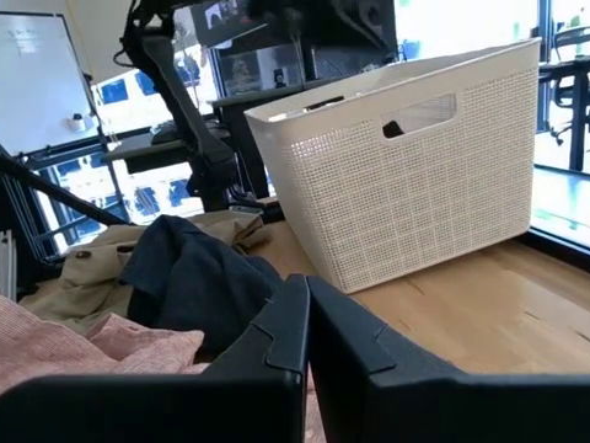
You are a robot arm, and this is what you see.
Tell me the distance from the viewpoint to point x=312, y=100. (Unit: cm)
roughly 68.1cm
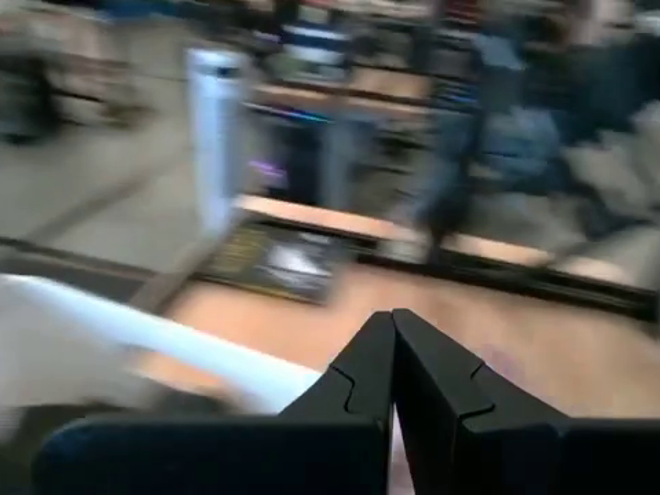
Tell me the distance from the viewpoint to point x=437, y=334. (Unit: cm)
roughly 8.6cm
